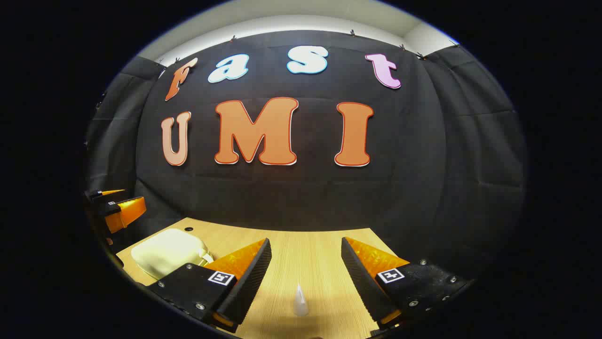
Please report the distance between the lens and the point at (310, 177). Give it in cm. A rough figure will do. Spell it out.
sixty-three centimetres
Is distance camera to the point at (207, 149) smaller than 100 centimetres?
yep
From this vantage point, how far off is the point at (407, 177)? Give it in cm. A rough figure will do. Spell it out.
sixty-two centimetres
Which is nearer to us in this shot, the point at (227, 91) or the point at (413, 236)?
the point at (227, 91)
